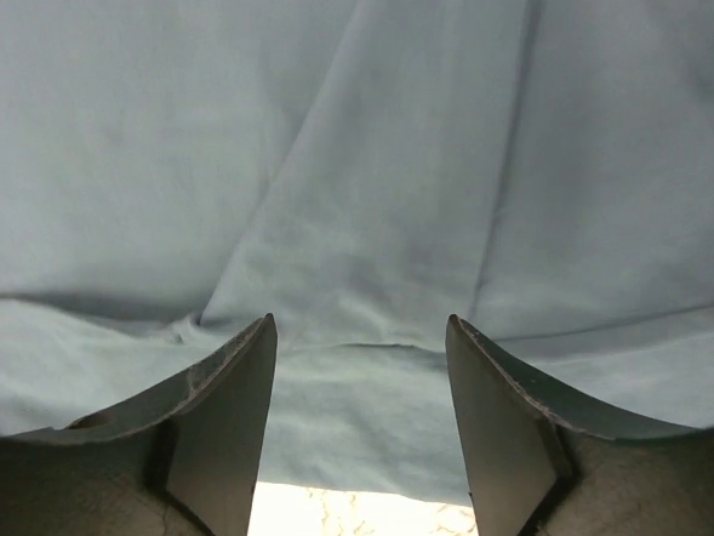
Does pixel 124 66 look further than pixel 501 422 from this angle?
Yes

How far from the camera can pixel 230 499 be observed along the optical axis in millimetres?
100

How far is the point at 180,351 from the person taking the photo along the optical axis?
247 millimetres

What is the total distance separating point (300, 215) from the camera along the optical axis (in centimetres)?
20.0

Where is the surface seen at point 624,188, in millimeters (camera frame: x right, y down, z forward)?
(90, -27, 156)

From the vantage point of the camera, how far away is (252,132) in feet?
0.64

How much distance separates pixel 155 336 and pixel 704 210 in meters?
0.25

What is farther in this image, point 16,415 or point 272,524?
point 16,415

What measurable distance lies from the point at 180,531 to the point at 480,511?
0.220 feet

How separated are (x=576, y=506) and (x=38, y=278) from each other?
0.966 feet

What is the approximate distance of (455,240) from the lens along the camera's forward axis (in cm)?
18.1

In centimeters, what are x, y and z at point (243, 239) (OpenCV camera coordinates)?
(-5.1, -1.3, 21.3)

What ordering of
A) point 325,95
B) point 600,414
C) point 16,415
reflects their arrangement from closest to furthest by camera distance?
point 600,414, point 325,95, point 16,415

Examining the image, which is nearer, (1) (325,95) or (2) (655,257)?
(2) (655,257)

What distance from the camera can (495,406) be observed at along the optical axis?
0.09m

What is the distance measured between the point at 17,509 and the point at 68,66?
0.23m

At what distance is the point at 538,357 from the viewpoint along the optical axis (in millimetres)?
184

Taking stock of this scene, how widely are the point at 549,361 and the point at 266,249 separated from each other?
12.7 cm

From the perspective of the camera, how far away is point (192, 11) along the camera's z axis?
18.7cm

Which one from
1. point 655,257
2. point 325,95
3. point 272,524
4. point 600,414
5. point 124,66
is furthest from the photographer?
point 272,524

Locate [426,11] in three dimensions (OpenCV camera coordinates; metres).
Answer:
(0.024, -0.087, 0.159)

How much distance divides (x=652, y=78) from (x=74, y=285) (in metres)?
0.28

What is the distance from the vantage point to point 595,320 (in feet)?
0.56
